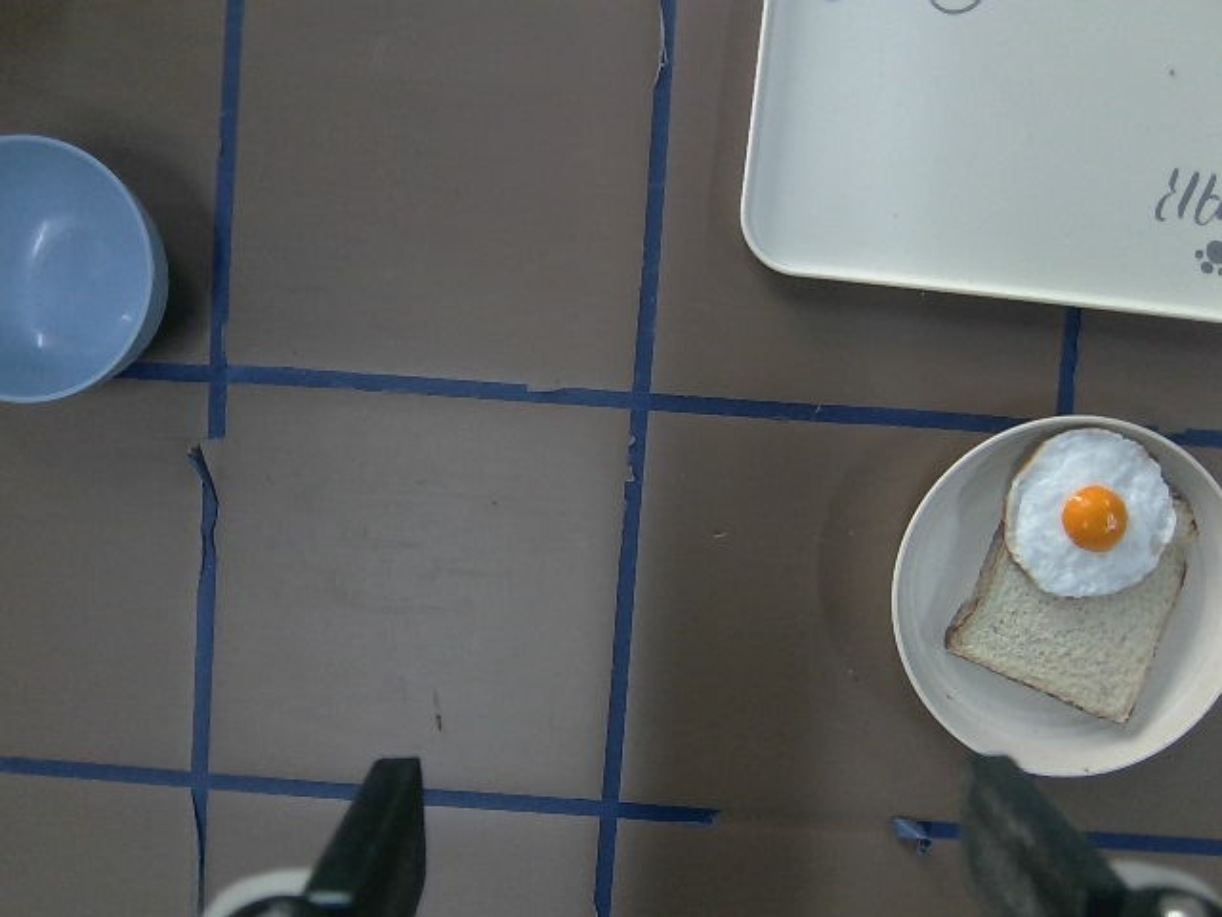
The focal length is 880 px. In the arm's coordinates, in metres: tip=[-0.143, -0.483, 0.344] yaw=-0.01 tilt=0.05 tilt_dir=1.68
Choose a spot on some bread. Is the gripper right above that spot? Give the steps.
Bread: pixel (1083, 650)
Going straight down, the gripper lands at: (642, 530)
Error right in the picture: about 0.244 m
Error up in the picture: about -0.066 m
Picture right, in the arm's axes = (cos(yaw), sin(yaw)) = (cos(-0.01), sin(-0.01)) = (1.000, -0.010)
Picture up, in the arm's axes = (-sin(yaw), cos(yaw)) = (0.010, 1.000)
Move = error right * picture right + error up * picture up = 0.244 * (1.000, -0.010) + (-0.066) * (0.010, 1.000) = (0.243, -0.068) m
Target = tip + move = (-0.143, -0.483) + (0.243, -0.068) = (0.100, -0.551) m
Length of the move = sqrt(0.243^2 + (-0.068)^2) = 0.252 m
Lined up (within 0.02 m)? 0.252 >= 0.02, so no
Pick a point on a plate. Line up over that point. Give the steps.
Plate: pixel (995, 715)
Going straight down, the gripper lands at: (642, 530)
Error right in the picture: about 0.200 m
Error up in the picture: about -0.106 m
Picture right, in the arm's axes = (cos(yaw), sin(yaw)) = (cos(-0.01), sin(-0.01)) = (1.000, -0.010)
Picture up, in the arm's axes = (-sin(yaw), cos(yaw)) = (0.010, 1.000)
Move = error right * picture right + error up * picture up = 0.200 * (1.000, -0.010) + (-0.106) * (0.010, 1.000) = (0.199, -0.108) m
Target = tip + move = (-0.143, -0.483) + (0.199, -0.108) = (0.056, -0.591) m
Length of the move = sqrt(0.199^2 + (-0.108)^2) = 0.226 m
Lined up already (within 0.02 m)? 0.226 >= 0.02, so no
